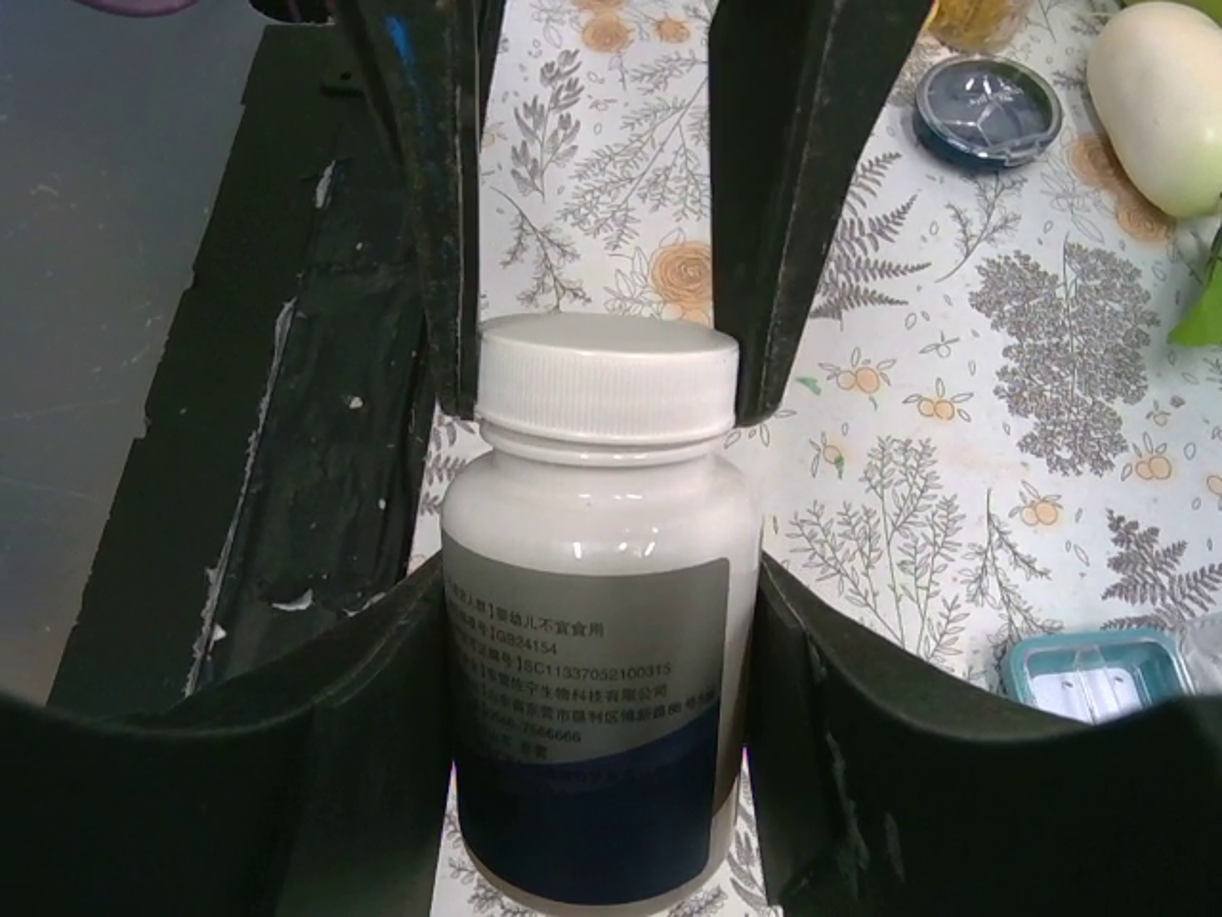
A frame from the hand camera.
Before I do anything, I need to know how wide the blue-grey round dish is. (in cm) 7.5 cm
